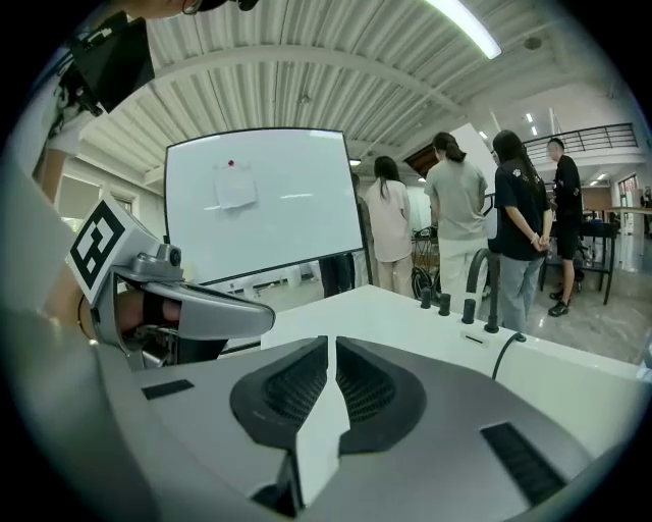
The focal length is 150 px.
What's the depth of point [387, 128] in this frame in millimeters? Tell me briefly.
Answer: 2219 mm.
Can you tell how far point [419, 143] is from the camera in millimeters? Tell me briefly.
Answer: Maybe 2376 mm.
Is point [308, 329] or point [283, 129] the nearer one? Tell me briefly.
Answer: Point [308, 329] is closest.
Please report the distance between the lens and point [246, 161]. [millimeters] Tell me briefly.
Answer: Looks like 715 mm.
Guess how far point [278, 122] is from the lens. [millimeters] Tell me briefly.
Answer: The depth is 1796 mm.
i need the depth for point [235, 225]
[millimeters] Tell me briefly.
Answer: Point [235, 225] sits about 733 mm away.
